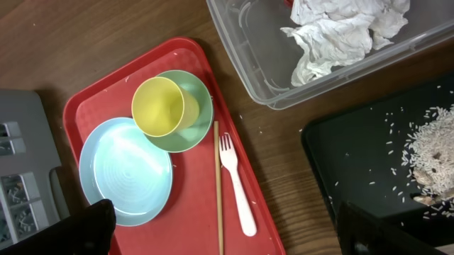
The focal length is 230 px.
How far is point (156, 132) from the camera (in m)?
0.305
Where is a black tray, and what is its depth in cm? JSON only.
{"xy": [344, 138], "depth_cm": 32.1}
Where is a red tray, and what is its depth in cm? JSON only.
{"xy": [180, 233], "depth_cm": 38.3}
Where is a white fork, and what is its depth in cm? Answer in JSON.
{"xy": [229, 159], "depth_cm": 35.2}
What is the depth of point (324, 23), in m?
0.297
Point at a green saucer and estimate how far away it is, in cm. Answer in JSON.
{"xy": [181, 140], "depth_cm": 34.1}
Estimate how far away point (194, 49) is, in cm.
36.8
